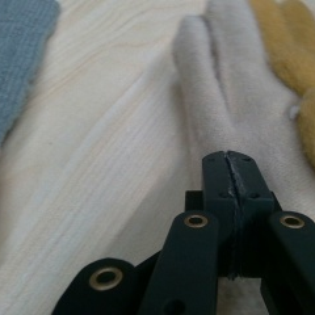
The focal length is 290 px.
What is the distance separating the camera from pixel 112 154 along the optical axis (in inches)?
5.46

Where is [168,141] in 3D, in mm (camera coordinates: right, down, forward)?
(6, -8, 143)

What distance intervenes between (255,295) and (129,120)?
98 millimetres

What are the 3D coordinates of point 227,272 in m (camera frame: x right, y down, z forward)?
(0.019, 0.032, 0.076)

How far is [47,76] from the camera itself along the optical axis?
6.18 inches

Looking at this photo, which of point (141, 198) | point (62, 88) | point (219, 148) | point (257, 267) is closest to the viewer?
point (257, 267)

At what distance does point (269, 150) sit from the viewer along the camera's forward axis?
0.086 metres

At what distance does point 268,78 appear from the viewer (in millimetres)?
109

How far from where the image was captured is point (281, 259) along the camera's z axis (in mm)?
58

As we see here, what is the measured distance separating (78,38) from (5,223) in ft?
0.348

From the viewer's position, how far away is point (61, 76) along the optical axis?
157mm

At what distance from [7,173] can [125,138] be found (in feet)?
0.173

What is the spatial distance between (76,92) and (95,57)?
26 mm

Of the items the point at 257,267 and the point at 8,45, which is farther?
the point at 8,45

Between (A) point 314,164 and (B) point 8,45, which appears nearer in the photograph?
(A) point 314,164

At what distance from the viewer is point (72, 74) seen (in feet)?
0.520

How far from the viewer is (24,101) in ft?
0.490
